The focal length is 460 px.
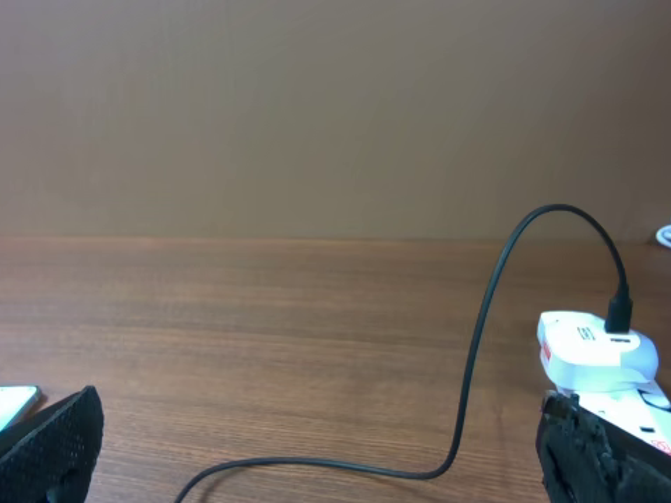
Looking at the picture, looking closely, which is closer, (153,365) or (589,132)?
(153,365)

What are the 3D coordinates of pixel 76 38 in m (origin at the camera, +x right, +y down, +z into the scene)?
(-0.338, -0.278, 0.575)

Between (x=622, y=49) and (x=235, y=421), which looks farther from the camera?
(x=622, y=49)

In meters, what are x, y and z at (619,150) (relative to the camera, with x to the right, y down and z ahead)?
(0.336, -0.120, 0.542)

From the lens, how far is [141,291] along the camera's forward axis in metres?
0.530

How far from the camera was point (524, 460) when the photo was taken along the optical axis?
302 mm

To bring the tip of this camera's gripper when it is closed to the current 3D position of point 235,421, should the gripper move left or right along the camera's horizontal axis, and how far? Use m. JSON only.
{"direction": "left", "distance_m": 0.073}

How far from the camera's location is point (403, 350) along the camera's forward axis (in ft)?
1.352

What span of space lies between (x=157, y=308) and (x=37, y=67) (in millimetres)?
390

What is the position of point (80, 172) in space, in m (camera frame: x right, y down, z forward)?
(-0.378, -0.117, 0.657)

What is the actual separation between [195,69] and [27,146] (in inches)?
11.76

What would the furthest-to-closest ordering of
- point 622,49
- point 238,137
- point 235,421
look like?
point 238,137
point 622,49
point 235,421

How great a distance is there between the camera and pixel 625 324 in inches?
12.73

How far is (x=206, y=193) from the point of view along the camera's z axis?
0.643m

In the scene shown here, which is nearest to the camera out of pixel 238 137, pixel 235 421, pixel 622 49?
pixel 235 421

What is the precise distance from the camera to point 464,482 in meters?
0.289

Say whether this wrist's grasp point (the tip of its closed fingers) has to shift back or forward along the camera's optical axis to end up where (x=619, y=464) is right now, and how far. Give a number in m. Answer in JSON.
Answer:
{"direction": "back", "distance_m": 0.023}

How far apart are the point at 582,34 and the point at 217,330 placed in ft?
1.646

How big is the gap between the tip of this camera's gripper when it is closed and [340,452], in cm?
24.3

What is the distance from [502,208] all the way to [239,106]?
365mm

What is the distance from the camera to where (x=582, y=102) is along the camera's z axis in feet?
1.726

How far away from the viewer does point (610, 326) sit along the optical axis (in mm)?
328

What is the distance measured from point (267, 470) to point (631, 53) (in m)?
0.552

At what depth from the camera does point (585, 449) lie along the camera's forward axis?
0.263 ft

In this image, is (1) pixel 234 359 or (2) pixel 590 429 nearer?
(2) pixel 590 429

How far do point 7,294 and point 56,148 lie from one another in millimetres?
229

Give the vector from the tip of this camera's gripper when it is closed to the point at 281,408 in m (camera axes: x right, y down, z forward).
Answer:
(-0.039, 0.088, 0.259)
